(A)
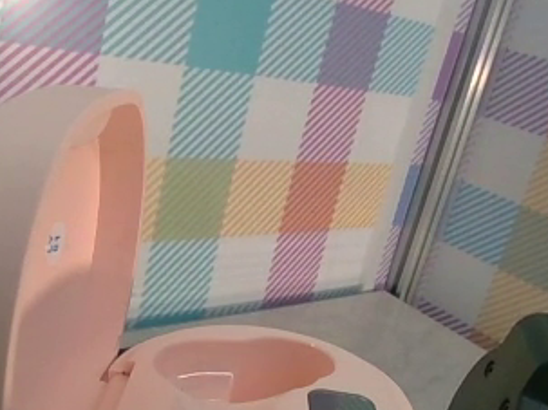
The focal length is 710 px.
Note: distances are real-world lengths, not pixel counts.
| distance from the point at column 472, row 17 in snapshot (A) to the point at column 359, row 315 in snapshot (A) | 402 millimetres |
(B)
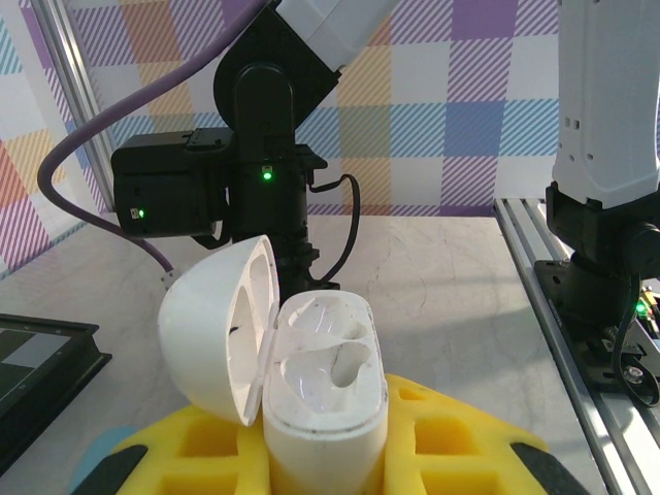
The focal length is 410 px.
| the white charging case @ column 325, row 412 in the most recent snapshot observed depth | 61 millimetres |
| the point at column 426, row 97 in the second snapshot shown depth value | 639 millimetres |
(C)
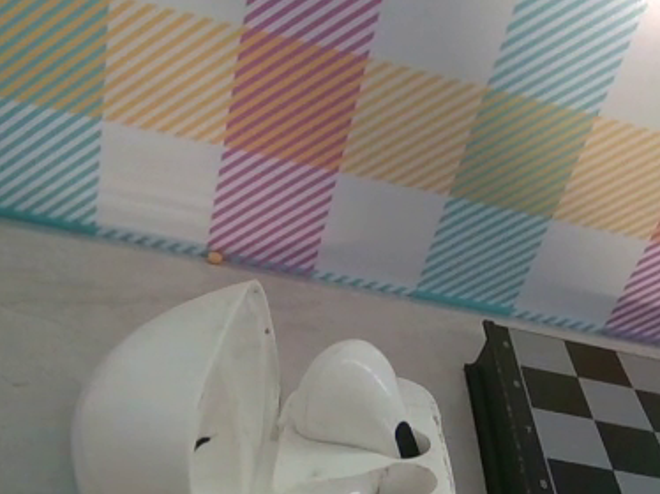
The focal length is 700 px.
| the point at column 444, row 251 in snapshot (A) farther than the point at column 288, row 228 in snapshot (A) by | 148 millimetres |
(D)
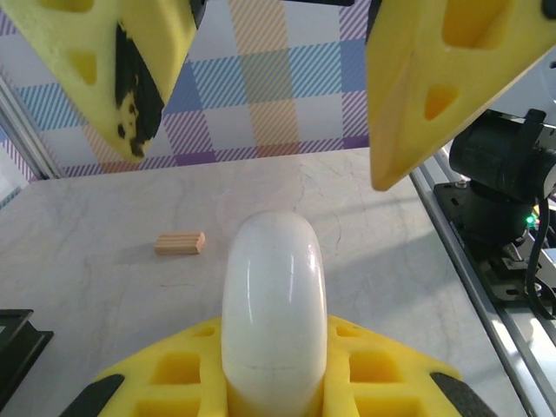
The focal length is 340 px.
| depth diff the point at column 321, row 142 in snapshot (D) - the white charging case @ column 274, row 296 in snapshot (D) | 617 millimetres |
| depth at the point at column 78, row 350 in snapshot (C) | 417 millimetres |
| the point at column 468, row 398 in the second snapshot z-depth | 342 millimetres |
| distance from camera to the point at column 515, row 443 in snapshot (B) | 60 millimetres |
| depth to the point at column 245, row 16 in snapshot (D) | 556 millimetres |
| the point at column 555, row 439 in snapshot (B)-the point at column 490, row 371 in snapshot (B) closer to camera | The point at column 555, row 439 in snapshot (B) |
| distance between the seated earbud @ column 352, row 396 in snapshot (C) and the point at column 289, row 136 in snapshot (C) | 455 millimetres |
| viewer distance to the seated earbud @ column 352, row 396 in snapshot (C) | 79 millimetres |
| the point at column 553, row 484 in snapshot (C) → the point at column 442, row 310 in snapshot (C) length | 212 millimetres |
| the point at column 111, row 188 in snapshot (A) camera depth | 96 millimetres |
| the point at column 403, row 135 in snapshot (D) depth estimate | 61 millimetres |
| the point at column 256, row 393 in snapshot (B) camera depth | 66 millimetres |
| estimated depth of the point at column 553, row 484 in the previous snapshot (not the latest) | 347 millimetres |
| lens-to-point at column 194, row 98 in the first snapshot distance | 679 millimetres |
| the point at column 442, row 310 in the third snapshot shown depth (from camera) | 545 millimetres |
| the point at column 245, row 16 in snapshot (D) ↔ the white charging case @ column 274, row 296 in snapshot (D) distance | 598 millimetres |
